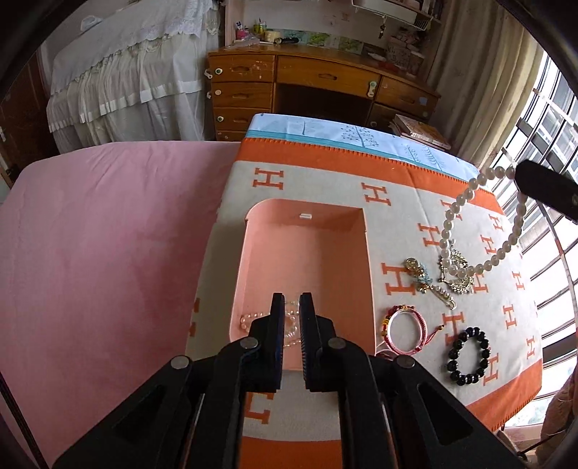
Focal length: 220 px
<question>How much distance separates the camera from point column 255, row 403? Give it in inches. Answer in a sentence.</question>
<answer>Point column 255, row 403 lies at roughly 6.9 inches from the camera.</answer>
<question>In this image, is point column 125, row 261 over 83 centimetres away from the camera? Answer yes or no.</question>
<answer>no</answer>
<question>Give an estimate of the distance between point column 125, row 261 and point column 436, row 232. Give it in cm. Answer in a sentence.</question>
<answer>The vector from point column 125, row 261 to point column 436, row 232 has a length of 58.6 centimetres.</answer>
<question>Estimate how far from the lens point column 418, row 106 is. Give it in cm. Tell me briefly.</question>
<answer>Point column 418, row 106 sits 83.2 centimetres from the camera.</answer>
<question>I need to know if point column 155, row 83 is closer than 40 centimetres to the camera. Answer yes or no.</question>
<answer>no</answer>
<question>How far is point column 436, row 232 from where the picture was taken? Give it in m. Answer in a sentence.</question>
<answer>Measured from the camera, point column 436, row 232 is 0.306 metres away.</answer>
